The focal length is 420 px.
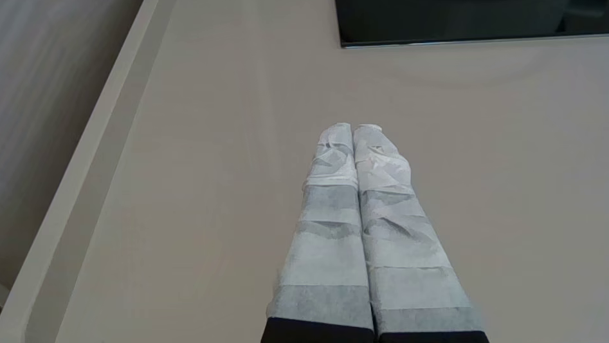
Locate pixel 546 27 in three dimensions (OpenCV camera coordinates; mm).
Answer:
(228, -135, 383)

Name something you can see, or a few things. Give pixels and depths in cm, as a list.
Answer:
- raised lip [98, 139]: 30.9 cm

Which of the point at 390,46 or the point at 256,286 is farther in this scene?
the point at 390,46

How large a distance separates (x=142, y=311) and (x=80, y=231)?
7.0 centimetres

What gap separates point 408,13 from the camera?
412 millimetres

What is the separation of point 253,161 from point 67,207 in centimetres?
12.3

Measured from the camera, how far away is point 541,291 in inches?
9.26

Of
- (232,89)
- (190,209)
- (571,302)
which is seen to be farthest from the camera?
(232,89)

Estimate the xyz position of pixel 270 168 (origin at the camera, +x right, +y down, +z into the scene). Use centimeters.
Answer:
(-2.4, -0.3, 30.6)

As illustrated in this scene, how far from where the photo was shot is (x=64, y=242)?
257mm

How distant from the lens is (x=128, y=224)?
0.29 metres

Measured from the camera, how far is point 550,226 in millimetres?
260

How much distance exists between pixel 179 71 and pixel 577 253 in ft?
1.12

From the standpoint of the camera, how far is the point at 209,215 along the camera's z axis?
28.5 cm

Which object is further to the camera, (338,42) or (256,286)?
(338,42)

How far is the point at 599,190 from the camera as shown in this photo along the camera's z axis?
0.27 m

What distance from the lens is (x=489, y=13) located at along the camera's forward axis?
1.323 feet

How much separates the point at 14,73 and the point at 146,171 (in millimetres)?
119
